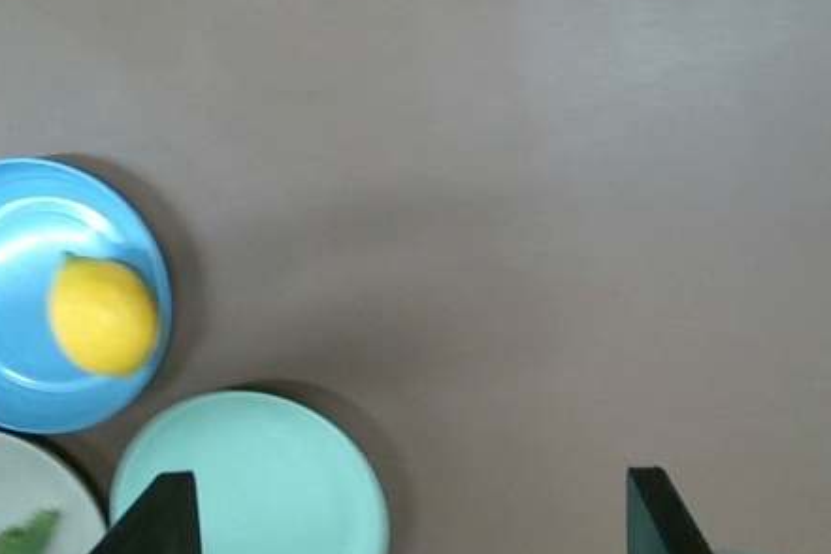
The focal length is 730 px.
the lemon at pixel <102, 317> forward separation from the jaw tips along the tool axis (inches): 12.0
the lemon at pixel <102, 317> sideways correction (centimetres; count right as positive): -21.9
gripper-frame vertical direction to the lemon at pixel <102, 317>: down
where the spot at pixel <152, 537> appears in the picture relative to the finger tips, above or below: below
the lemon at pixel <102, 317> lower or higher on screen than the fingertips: higher
